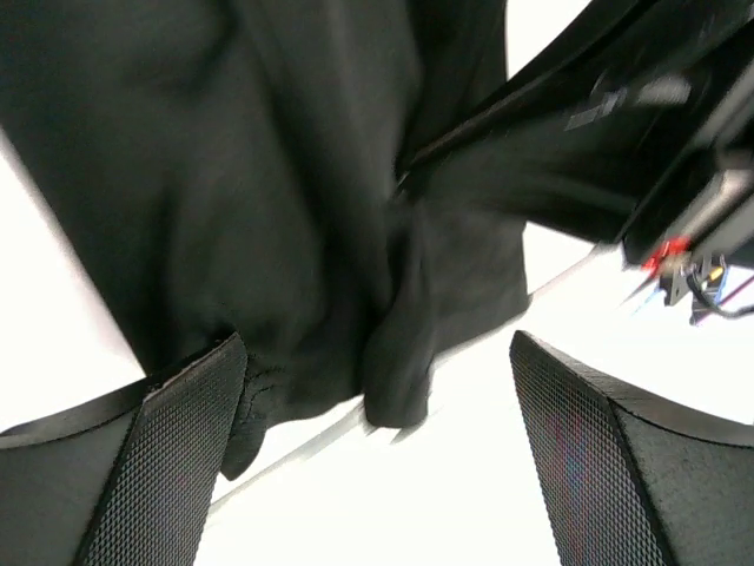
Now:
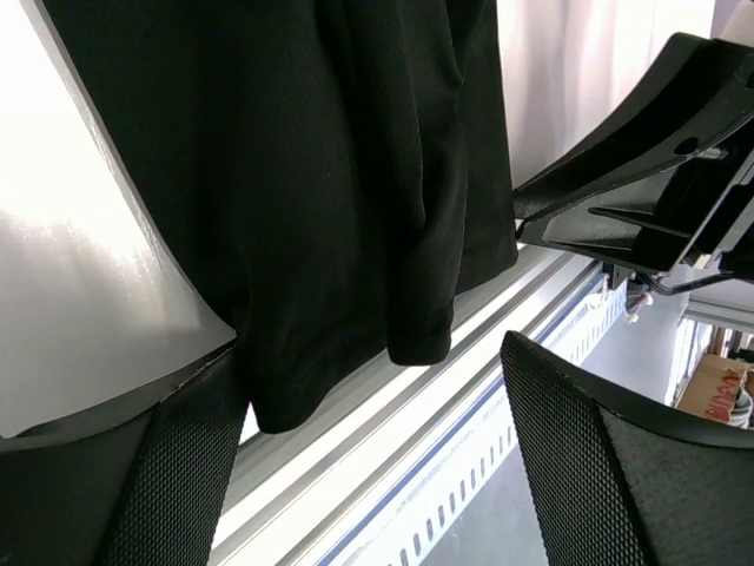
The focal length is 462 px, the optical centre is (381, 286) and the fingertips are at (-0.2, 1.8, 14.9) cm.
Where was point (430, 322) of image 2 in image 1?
[405, 387]
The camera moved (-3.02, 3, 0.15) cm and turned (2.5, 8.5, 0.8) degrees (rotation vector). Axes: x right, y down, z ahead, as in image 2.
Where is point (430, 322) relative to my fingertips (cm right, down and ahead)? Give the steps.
Match in image 1: (405, 387)
Lens distortion: small
Without the rotation = (405, 387) rotated by (-2.5, -8.5, -0.8) degrees = (338, 409)
Disparity in x = 338 - 430 = -92 px
Pixels from centre = 338 - 381 = -43 px
Depth = (focal length * move right - pixels from centre * move ahead) / disparity = (462 * (-3.02) - (-43) * 0.15) / (-92) = (-1395.24 - (-6.45)) / (-92) = -1388.79 / (-92) = 15.1 cm
Right of the camera = (x - centre x) * depth / focal length = (430 - 381) * 15.1 / 462 = 1.6 cm
Down from the camera = (y - centre y) * depth / focal length = (322 - 286) * 15.1 / 462 = 1.2 cm
Offset = (right, down, depth) - fingertips = (1.6, 1.2, 15.1) - (-0.2, 1.8, 14.9) = (1.8, -0.6, 0.2) cm
Between the fingers? maybe
